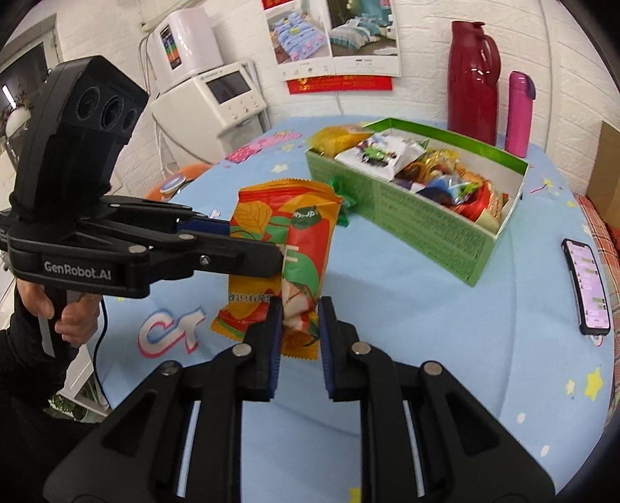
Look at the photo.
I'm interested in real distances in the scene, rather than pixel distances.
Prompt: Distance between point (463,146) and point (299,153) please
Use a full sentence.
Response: Going straight from point (463,146) to point (299,153) covers 35.0 centimeters.

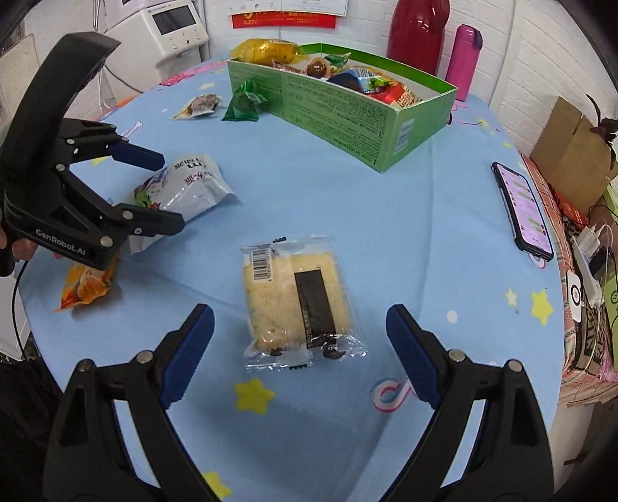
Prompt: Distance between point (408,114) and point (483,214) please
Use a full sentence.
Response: Going straight from point (408,114) to point (483,214) covers 12.6 centimeters.

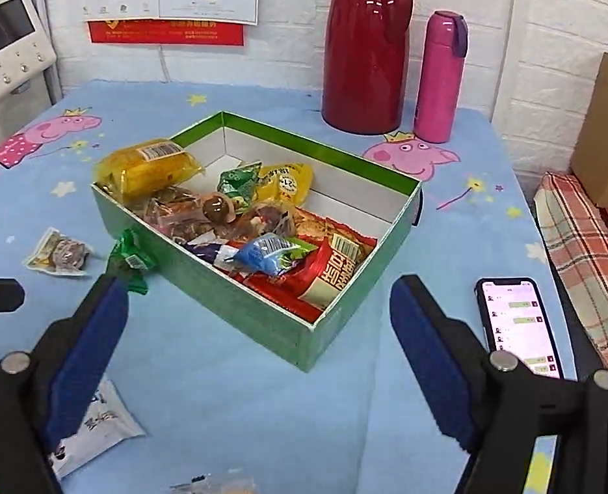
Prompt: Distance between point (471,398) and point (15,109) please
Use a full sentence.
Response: Going straight from point (471,398) to point (15,109) covers 96.8 centimeters.

